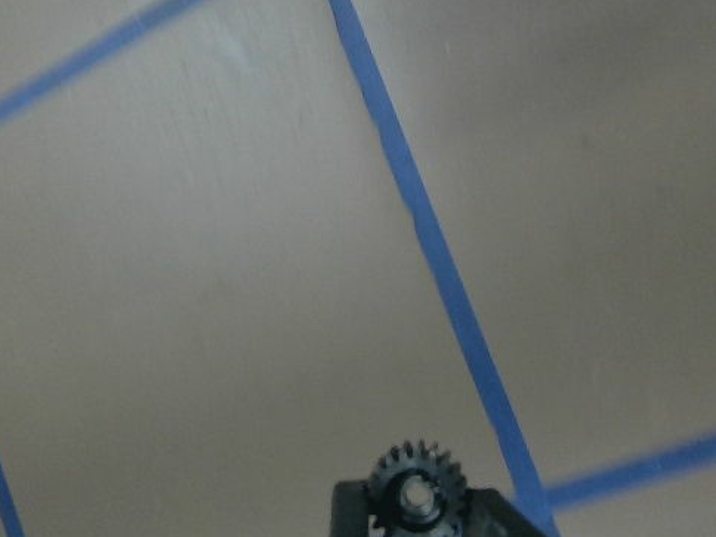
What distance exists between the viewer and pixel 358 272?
0.28 m

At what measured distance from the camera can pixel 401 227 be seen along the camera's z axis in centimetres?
27.4

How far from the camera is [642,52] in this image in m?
0.25

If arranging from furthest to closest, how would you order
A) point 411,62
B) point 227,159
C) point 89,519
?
point 89,519 > point 227,159 > point 411,62

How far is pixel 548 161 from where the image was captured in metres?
0.26

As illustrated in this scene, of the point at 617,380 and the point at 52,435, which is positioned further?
the point at 52,435

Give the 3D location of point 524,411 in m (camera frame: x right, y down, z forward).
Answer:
(0.063, 0.055, 0.261)

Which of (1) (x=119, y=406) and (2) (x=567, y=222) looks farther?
(1) (x=119, y=406)

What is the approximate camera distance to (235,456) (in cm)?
29.9

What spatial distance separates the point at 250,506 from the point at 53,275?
141mm

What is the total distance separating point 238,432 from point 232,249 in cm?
7.9

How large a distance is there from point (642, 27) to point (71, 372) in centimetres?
28.3

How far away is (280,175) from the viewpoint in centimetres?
29.0

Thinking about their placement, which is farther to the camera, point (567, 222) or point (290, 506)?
point (290, 506)

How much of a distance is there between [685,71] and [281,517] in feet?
0.77

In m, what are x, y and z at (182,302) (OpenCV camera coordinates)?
(-0.077, 0.015, 0.305)

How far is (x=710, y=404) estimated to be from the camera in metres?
0.24

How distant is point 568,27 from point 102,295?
0.750 ft

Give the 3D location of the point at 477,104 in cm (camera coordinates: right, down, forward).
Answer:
(4.6, -6.3, 26.4)

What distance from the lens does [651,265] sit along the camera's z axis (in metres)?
0.25

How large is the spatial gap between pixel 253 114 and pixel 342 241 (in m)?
0.07

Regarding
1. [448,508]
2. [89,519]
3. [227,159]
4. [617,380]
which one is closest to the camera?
[448,508]

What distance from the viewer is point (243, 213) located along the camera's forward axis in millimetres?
295
